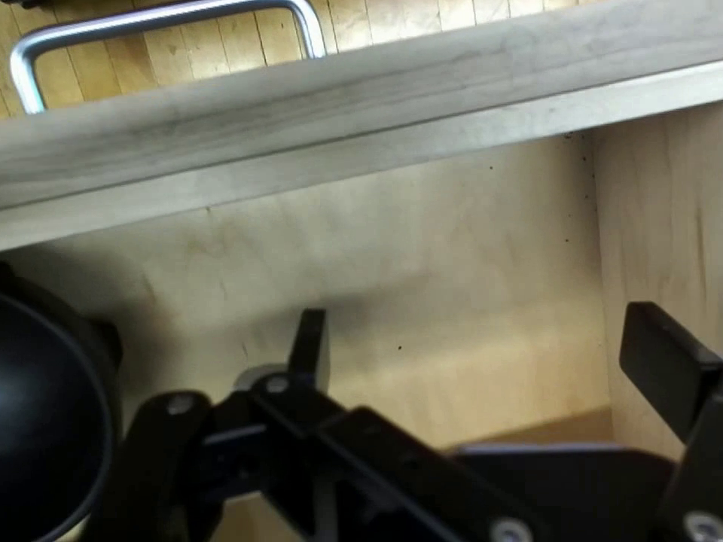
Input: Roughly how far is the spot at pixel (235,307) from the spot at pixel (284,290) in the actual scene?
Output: Approx. 1.0 in
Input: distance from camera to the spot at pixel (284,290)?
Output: Approx. 10.3 in
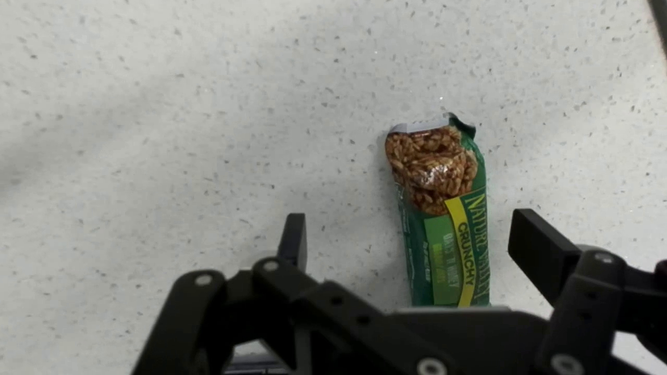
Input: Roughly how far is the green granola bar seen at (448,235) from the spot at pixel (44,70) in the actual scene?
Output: Approx. 7.4 in
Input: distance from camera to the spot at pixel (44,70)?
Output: Approx. 6.1 in
